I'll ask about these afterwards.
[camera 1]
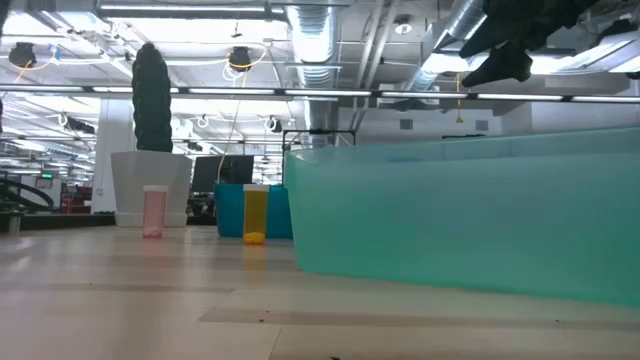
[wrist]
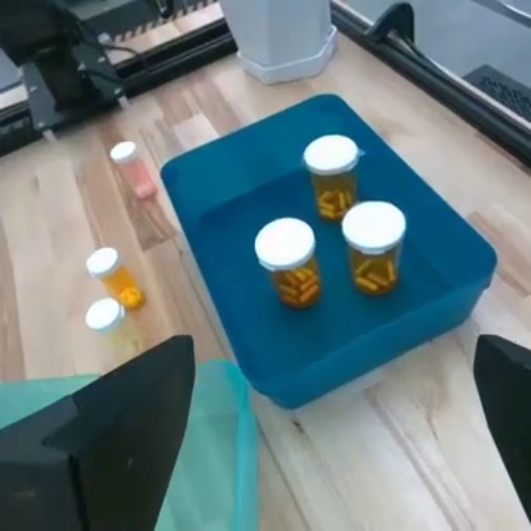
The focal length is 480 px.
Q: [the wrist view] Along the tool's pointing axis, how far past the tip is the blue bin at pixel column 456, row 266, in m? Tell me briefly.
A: Approximately 0.251 m.
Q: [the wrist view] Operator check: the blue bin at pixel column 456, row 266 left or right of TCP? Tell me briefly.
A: Right!
